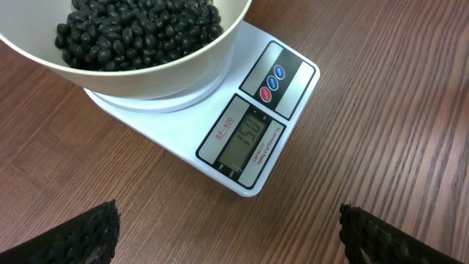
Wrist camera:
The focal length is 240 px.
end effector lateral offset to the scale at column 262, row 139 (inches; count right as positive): 1.0
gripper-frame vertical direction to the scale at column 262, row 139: down
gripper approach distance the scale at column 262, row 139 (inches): 4.6
